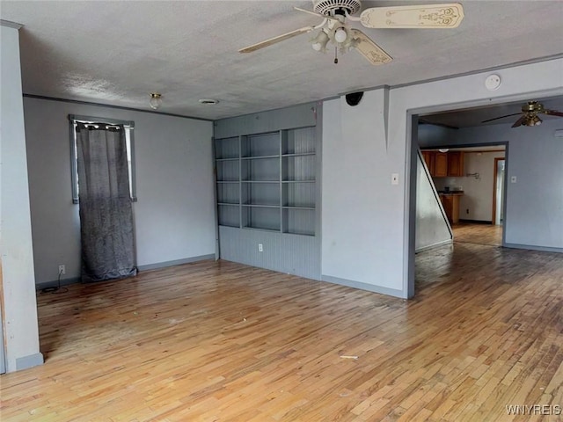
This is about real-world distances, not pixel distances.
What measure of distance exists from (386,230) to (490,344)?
1.62 metres

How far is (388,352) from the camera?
283 cm

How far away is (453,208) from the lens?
36.2 ft

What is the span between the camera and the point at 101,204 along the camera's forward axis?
5047 mm

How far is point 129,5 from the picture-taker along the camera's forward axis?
2.18 metres

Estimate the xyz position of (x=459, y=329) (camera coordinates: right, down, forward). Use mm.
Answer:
(1611, 1070, 3297)

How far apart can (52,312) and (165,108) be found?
10.0ft

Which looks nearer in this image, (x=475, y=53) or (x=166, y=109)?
(x=475, y=53)

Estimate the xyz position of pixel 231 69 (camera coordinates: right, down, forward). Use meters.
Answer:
(-0.47, -1.34, 3.44)

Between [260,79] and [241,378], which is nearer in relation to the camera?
[241,378]

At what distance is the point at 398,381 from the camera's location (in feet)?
7.95

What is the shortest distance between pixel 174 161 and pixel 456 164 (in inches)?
344

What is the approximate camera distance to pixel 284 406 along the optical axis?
7.08 feet

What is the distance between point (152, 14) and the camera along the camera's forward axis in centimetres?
229

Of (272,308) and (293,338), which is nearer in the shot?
(293,338)

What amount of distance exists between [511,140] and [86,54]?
751 cm

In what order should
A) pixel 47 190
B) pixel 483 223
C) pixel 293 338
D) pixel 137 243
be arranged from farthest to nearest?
pixel 483 223, pixel 137 243, pixel 47 190, pixel 293 338

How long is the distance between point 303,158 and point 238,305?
2392 millimetres

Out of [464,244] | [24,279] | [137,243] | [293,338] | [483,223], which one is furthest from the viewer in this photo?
[483,223]

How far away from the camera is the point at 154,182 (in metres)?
5.64

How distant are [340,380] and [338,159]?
2.90 meters

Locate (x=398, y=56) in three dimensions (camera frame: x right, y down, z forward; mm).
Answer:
(996, -1319, 3113)

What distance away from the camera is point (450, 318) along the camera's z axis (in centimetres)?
356
